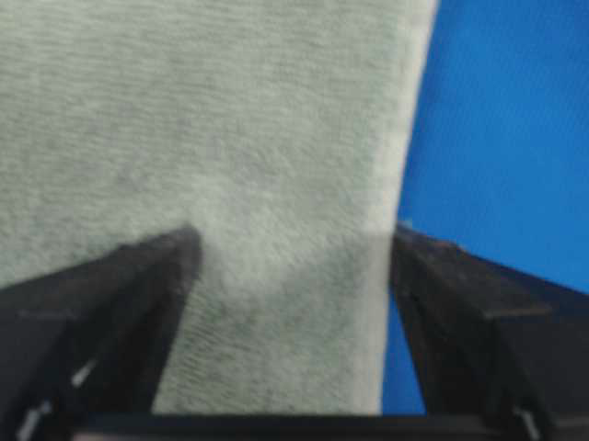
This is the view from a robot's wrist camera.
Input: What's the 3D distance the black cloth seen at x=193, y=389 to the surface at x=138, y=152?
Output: Not visible.
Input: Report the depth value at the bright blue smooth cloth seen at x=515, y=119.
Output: 0.146 meters.
